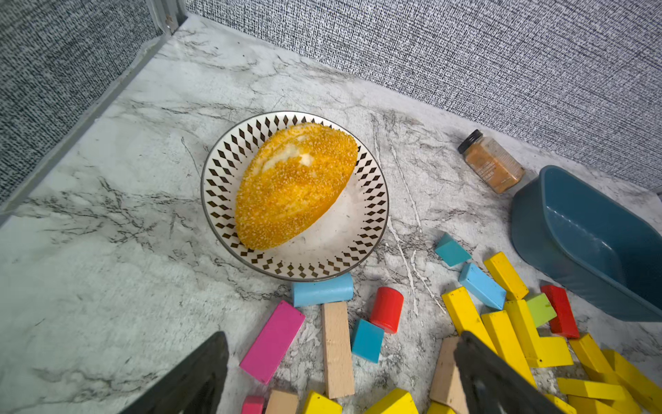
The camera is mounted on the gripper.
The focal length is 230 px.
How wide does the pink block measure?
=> approximately 1.1 in
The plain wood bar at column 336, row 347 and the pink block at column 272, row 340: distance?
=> approximately 2.3 in
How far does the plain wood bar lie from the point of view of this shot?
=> approximately 8.5 in
